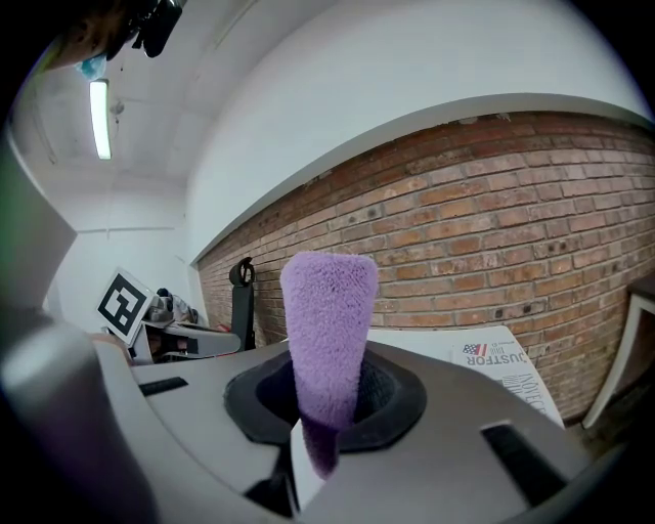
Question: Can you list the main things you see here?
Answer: Purple fuzzy object, brick wall, printed marker, ceiling light, white printed sheet

Question: From the camera's viewpoint, is the point at (205,166) closer in than the point at (349,143)? Yes or no?
Answer: no

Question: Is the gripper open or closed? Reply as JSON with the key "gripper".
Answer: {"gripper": "open"}

Question: For the point at (328,328) and the point at (453,185), which is farther from the camera?
Answer: the point at (453,185)

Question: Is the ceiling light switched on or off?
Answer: The ceiling light is switched on.

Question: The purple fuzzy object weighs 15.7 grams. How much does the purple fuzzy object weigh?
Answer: The purple fuzzy object weighs 15.7 grams.

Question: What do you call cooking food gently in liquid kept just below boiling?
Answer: Simmering

